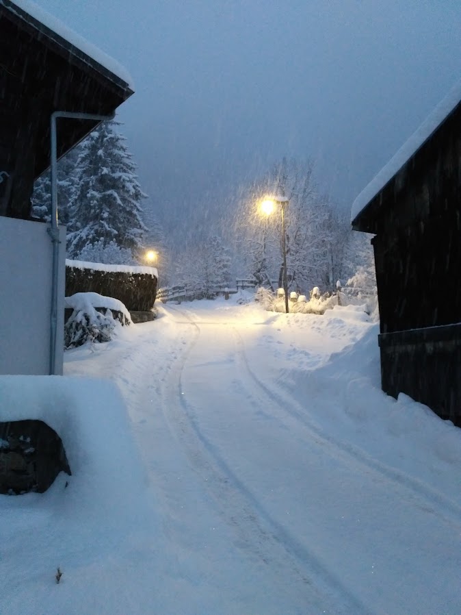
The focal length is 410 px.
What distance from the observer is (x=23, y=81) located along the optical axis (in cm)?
628

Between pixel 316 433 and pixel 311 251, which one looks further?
pixel 311 251

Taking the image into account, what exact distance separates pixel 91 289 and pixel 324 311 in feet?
33.6

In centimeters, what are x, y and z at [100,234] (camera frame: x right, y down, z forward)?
(-881, -495, 2777)

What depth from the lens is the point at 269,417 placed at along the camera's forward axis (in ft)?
20.3

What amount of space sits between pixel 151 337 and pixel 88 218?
18.4m

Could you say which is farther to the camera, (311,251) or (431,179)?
(311,251)

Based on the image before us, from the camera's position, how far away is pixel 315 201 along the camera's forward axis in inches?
1344

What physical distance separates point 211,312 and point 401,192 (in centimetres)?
2074

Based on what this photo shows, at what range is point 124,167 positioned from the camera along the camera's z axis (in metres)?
29.1

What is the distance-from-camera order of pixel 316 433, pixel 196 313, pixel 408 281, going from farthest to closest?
pixel 196 313
pixel 408 281
pixel 316 433

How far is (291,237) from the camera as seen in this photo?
33281mm

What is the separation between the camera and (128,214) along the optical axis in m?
29.1

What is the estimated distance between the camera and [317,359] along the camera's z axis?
9.48 m

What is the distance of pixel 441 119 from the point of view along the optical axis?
5641 mm

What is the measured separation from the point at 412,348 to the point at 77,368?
6.38 meters

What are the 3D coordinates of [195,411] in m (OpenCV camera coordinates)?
(-0.54, 1.63, 6.36)

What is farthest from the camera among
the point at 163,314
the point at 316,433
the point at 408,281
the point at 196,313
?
the point at 196,313

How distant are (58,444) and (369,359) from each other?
5763 millimetres

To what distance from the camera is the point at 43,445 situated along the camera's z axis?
3.19 meters

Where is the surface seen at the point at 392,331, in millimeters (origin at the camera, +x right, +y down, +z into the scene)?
(2724, 407, 6848)

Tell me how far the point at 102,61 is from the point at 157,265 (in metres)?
40.2

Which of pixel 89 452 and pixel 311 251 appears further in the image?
pixel 311 251
